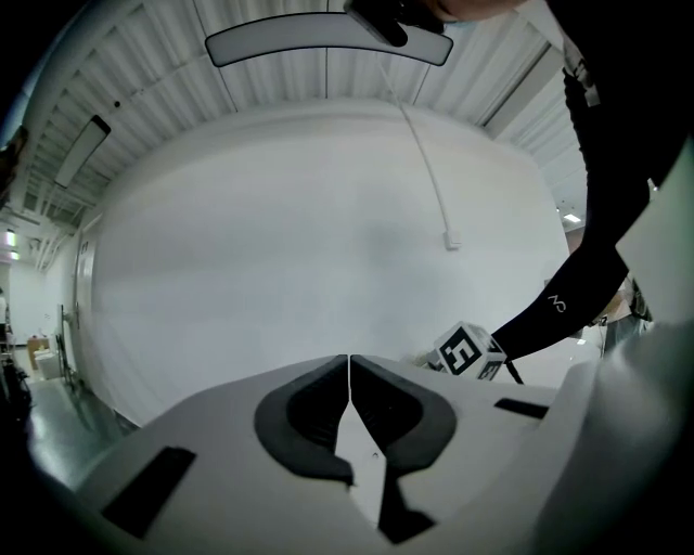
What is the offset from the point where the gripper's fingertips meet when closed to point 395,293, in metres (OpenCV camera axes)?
(0.201, 0.026, 0.611)

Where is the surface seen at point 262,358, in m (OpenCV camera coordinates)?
(-0.384, 0.371, 0.639)

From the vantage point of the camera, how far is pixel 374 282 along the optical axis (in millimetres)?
721

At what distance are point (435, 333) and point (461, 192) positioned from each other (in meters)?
0.864

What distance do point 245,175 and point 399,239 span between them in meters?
0.914

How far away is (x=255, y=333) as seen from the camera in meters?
0.651

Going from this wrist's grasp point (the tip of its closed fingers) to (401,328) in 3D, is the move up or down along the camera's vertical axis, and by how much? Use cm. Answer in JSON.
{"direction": "down", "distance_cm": 18.8}

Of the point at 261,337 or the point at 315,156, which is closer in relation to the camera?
the point at 261,337

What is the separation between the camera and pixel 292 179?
761 mm

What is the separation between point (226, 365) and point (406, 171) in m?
1.401

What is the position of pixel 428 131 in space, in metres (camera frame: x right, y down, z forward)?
(0.596, -1.076, 0.913)

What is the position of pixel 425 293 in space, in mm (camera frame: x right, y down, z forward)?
(364, 84, 733)

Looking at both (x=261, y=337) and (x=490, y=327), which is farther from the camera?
(x=490, y=327)

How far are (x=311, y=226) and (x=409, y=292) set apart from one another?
546 mm

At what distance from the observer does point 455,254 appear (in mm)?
778

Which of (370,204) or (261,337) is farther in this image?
(370,204)

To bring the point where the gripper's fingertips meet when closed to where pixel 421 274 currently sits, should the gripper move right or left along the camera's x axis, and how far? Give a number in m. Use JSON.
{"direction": "right", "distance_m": 0.338}

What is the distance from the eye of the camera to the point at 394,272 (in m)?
0.734

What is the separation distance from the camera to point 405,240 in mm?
761

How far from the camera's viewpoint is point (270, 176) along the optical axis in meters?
0.756

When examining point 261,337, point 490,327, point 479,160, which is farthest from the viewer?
point 479,160

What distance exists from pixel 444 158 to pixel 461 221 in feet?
1.595

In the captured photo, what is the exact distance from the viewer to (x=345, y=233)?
741 millimetres

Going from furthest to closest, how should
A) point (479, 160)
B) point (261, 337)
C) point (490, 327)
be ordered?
point (479, 160), point (490, 327), point (261, 337)

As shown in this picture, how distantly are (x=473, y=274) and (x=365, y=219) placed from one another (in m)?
0.655

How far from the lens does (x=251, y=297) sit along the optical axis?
0.671 meters

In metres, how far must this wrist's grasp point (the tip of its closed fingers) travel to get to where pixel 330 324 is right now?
0.599
